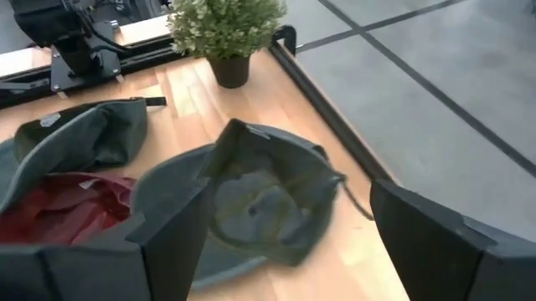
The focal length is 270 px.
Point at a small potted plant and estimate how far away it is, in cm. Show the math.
Pixel: (226, 33)
Opposite edges: (172, 44), (270, 44)
Apparent size = 270 - 172 = 98 px
True size ~ 14.7 cm
Distance = focal length * true size / apparent size = 270 * 14.7 / 98 = 40.5 cm
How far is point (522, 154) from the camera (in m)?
1.415
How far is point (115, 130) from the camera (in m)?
0.399
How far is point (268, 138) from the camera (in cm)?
37.9
